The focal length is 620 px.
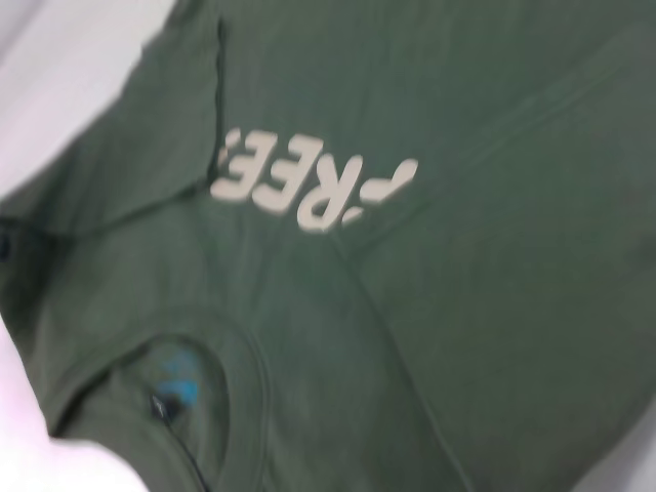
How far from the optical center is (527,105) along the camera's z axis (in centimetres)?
33.9

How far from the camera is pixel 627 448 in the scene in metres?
0.23

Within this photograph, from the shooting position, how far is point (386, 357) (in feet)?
0.99

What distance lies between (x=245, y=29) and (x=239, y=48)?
0.02 meters

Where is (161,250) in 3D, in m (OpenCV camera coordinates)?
(-0.121, 0.001, 0.438)

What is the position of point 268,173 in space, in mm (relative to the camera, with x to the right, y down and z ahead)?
(-45, -51, 423)

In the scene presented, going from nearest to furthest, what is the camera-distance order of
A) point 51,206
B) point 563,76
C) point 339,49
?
point 563,76, point 339,49, point 51,206

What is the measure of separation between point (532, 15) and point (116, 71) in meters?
0.42

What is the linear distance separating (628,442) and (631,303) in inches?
2.22

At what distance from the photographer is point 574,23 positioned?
351mm

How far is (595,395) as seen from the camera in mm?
247

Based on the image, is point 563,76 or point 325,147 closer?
point 563,76

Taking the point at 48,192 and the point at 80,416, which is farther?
the point at 48,192

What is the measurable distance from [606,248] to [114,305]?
315mm

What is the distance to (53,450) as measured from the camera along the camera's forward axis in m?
0.40

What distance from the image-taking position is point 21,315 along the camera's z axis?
0.48m

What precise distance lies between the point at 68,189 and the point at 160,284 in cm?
18.1

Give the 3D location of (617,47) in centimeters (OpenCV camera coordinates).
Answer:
(14.9, -10.5, 32.8)

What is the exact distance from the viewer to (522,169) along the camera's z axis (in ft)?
1.04

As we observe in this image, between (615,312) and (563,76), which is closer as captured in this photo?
(615,312)

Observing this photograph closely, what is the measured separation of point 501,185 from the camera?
320mm

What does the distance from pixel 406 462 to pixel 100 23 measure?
621 mm

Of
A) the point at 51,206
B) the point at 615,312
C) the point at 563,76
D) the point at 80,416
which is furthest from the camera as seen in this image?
the point at 51,206
